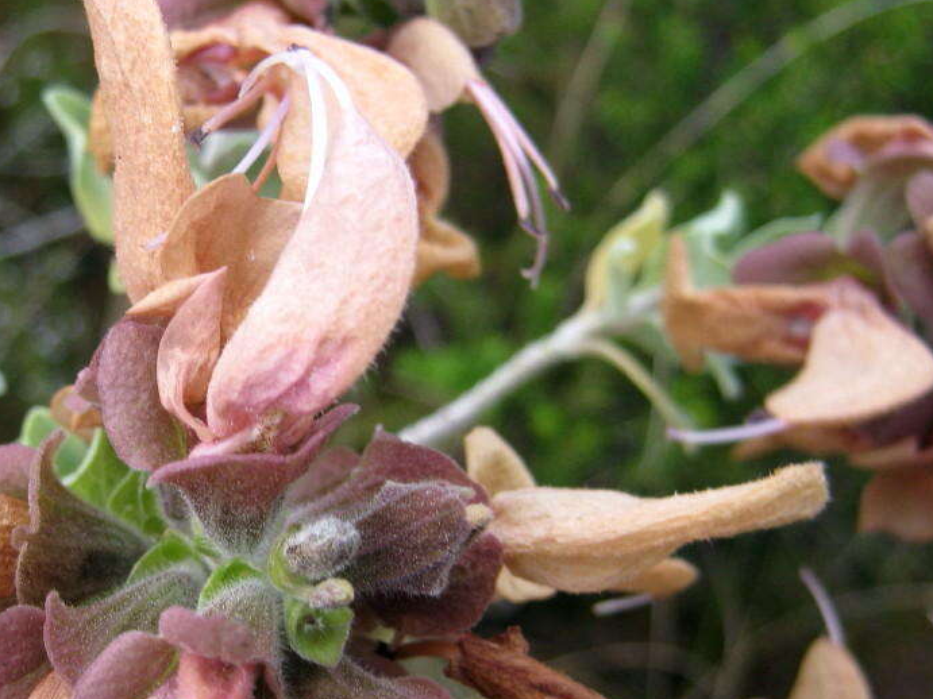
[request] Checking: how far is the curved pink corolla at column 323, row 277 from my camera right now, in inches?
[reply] 5.7 in.
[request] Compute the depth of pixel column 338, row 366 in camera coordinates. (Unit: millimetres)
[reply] 145 mm.
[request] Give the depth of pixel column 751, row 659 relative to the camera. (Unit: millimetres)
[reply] 335 mm.
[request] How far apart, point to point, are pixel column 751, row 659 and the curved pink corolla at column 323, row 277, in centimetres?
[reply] 21.5 cm.
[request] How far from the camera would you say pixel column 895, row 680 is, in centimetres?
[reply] 33.4 cm.
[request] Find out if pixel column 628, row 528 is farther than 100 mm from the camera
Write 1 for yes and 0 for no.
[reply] 1
